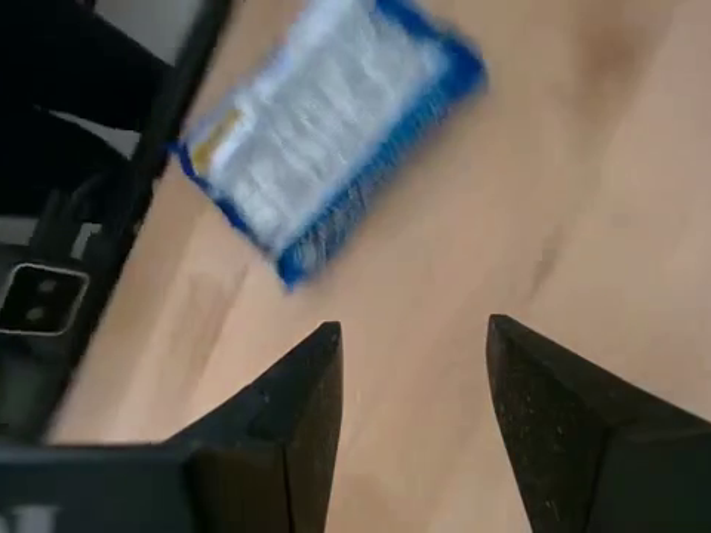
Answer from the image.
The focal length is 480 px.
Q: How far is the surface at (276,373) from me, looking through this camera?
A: It's about 7.8 cm away.
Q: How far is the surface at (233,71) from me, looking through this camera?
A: It's about 28.3 cm away.
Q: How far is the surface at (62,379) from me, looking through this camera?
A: It's about 30.7 cm away.
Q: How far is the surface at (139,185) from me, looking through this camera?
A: It's about 30.1 cm away.
